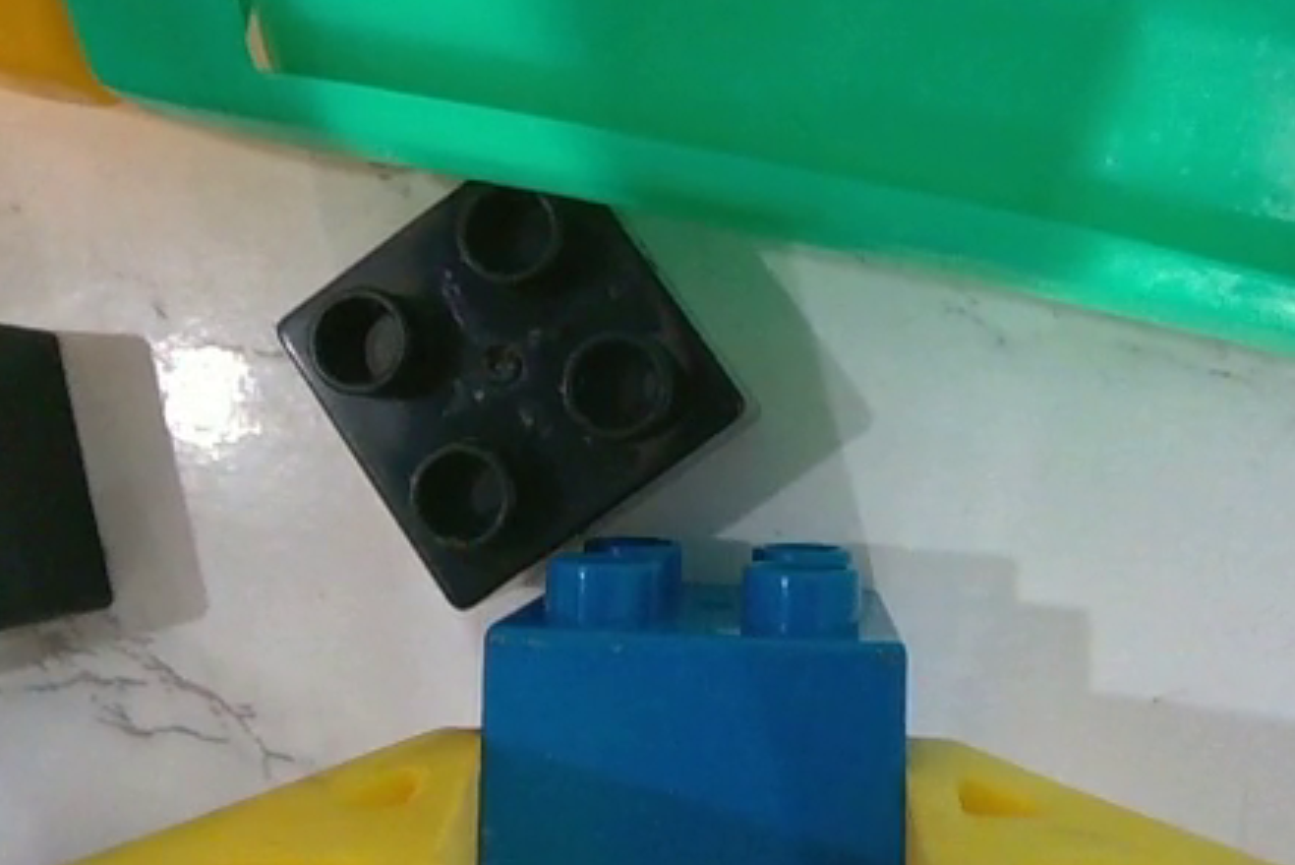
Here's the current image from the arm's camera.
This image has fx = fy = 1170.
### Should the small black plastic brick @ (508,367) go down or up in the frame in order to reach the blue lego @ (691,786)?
down

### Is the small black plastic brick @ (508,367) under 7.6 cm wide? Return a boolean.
true

